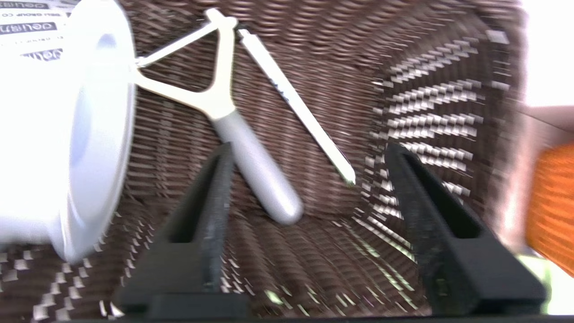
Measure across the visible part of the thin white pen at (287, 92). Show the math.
Physical span ≈ 15.3 cm
Edge pixels: (241, 29), (354, 183)
Apparent span = √((354 - 241)² + (183 - 29)²) = 191 px
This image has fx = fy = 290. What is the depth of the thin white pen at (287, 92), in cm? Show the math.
Depth = focal length · physical span / apparent span = 290 · 15.3 / 191 = 23.2 cm
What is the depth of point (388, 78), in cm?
24.8
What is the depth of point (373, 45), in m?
0.220
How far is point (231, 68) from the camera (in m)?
0.210
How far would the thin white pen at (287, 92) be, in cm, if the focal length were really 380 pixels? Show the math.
Depth = focal length · physical span / apparent span = 380 · 15.3 / 191 = 30.4 cm
